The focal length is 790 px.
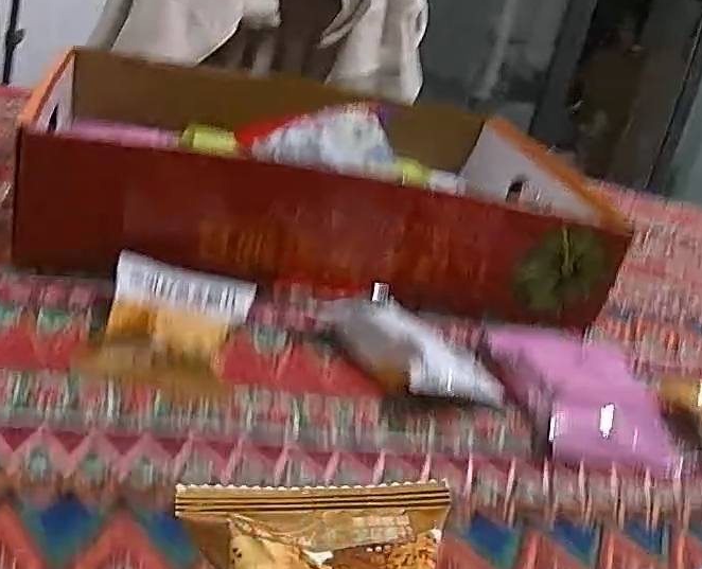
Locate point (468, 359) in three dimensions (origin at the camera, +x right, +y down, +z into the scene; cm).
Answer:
(5.2, 3.3, 34.8)

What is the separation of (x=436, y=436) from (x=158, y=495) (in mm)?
117

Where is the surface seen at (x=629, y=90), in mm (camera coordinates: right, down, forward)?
(993, -724, 2689)

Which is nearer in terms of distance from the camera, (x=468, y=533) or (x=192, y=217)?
(x=468, y=533)

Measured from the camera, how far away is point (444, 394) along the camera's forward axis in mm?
335

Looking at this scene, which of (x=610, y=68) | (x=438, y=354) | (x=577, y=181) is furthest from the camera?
(x=610, y=68)

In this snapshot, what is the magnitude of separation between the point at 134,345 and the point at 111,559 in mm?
100

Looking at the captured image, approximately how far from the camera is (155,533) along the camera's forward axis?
0.221 m

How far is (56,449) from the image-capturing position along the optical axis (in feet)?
0.797

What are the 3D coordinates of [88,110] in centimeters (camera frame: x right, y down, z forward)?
(-18.0, -12.6, 52.6)

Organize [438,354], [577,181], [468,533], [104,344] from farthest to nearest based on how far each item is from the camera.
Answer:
1. [577,181]
2. [438,354]
3. [104,344]
4. [468,533]

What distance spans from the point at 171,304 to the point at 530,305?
203 mm

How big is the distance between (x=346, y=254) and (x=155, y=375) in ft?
0.416

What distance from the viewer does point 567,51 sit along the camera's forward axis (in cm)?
218.7

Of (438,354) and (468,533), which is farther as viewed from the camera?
(438,354)

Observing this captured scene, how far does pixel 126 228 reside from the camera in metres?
0.353

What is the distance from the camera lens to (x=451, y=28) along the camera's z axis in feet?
7.357

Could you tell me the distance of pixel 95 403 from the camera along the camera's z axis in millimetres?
271

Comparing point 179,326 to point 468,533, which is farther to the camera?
point 179,326

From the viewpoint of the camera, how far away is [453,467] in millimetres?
290

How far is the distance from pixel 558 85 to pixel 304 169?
2034 millimetres

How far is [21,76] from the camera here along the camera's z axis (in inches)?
68.14

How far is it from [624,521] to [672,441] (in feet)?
0.283
